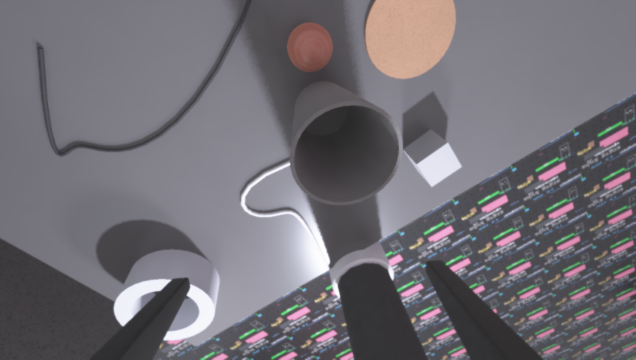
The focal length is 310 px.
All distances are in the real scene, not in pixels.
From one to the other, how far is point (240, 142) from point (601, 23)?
1.302ft

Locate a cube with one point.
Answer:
(432,157)

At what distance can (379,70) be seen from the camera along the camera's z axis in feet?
1.01

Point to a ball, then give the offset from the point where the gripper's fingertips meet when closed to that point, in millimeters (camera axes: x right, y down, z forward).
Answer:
(310, 46), offset (-2, -150, 120)

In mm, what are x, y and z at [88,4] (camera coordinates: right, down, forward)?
(-185, -141, 248)

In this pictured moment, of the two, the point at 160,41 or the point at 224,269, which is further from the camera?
the point at 224,269

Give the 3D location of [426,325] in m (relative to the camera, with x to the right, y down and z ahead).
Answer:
(0.702, 0.940, 1.987)

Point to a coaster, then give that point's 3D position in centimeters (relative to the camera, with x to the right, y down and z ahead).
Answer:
(409,34), at (8.7, -13.8, 29.2)

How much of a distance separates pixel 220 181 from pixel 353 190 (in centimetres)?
16.6

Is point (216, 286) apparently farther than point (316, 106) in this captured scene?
Yes

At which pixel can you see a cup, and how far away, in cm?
(342,145), 30.7 cm

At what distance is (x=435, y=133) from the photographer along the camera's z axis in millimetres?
341

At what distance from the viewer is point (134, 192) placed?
337 mm

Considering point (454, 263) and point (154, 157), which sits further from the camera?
point (454, 263)

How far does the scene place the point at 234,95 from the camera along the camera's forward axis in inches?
11.83

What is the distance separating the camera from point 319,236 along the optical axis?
40.9cm

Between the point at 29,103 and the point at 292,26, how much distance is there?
0.25m

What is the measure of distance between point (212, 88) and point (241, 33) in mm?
58

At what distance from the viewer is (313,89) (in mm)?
276

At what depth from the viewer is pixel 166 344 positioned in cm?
170.2

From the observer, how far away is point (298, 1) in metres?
0.27
